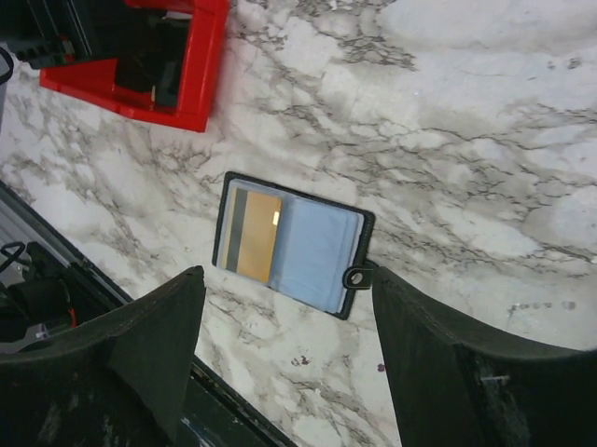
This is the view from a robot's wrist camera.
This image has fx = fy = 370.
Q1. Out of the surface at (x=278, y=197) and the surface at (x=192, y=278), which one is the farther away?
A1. surface at (x=278, y=197)

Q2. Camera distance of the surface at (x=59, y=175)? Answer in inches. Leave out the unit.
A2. 20.2

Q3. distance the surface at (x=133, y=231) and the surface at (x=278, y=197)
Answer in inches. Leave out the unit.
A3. 8.8

